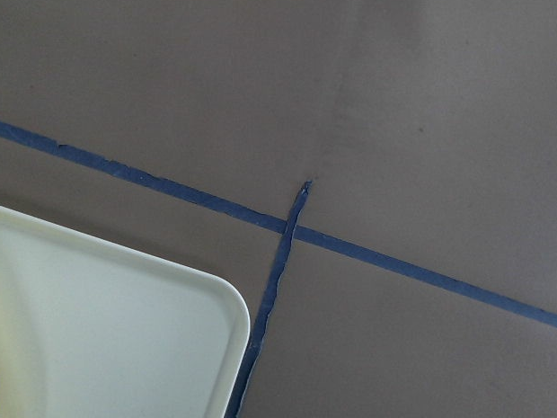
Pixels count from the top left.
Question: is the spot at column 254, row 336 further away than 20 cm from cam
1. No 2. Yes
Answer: 2. Yes

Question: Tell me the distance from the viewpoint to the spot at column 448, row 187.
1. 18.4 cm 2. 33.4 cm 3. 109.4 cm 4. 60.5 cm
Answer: 2. 33.4 cm

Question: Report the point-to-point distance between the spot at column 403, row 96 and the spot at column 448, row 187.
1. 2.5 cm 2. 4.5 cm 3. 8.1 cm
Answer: 3. 8.1 cm

